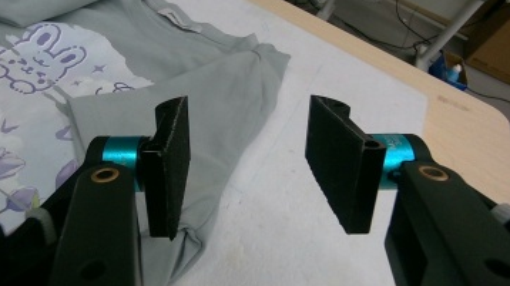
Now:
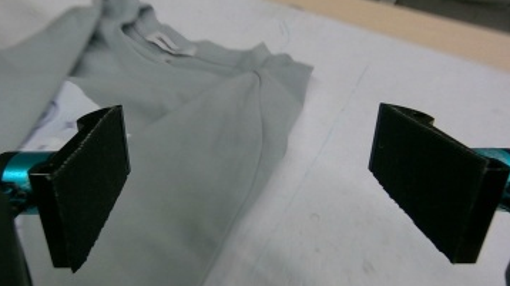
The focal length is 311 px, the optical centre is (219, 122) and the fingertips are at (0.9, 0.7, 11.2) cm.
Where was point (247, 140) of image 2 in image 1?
[251, 96]
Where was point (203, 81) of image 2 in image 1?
[211, 53]
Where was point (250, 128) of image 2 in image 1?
[254, 88]
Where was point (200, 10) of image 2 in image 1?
out of view
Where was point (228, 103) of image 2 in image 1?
[238, 69]
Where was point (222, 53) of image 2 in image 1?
[221, 35]
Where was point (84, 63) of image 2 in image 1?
[105, 20]
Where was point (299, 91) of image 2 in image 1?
[281, 71]
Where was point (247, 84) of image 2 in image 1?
[250, 58]
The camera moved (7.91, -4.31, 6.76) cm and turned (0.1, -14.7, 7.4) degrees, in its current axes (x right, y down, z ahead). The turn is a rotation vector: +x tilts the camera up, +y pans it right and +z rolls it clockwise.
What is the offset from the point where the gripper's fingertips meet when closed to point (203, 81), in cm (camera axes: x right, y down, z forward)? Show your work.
Same point in image 1: (211, 53)
Lens distortion: small
With the camera's turn undone = (211, 53) rotated by (-0.1, 14.7, -7.4) degrees = (283, 48)
Disparity in x = 283 - 203 = 80 px
Pixels from centre = 283 - 219 = 64 px
Depth = (focal length × move right - pixels from centre × move ahead) / disparity = (311 × 7.91 - 64 × 6.76) / 80 = (2460.01 - 432.64) / 80 = 2027.37 / 80 = 25.3 cm
Right of the camera = (x - centre x) × depth / focal length = (203 - 219) × 25.3 / 311 = -1.3 cm
Down from the camera = (y - centre y) × depth / focal length = (81 - 122) × 25.3 / 311 = -3.3 cm
From the fingertips = (right, down, depth) - fingertips = (-1.3, -3.3, 25.3) - (0.9, 0.7, 11.2) = (-2.2, -4.0, 14.1) cm
Is that point where the fingertips would close? no
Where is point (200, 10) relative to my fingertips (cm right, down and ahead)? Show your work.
Same point in image 1: out of view, so can't triangulate
Estimated depth ≈ 33.3 cm
Right of the camera = (x - centre x) × depth / focal length = (200 - 219) × 33.3 / 311 = -2.0 cm
Down from the camera = (y - centre y) × depth / focal length = (10 - 122) × 33.3 / 311 = -12.0 cm
From the fingertips = (right, down, depth) - fingertips = (-2.0, -12.0, 33.3) - (0.9, 0.7, 11.2) = (-2.9, -12.7, 22.1) cm
Is that point where the fingertips would close? no
